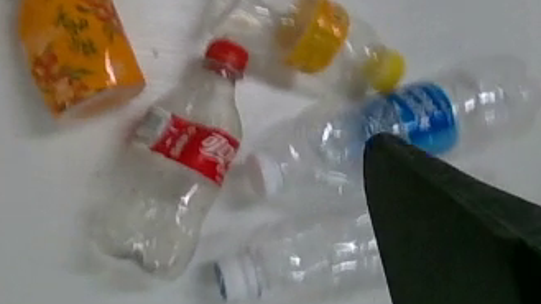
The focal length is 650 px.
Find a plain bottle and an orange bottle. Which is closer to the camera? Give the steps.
Plain bottle: pixel (479, 102), depth ≈ 52.2 cm
Orange bottle: pixel (69, 32), depth ≈ 39.1 cm
Compare the depths: 39.1 < 52.2
Closer: orange bottle
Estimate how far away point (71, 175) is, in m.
0.430
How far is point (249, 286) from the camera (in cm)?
41.4
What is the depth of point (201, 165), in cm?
39.5
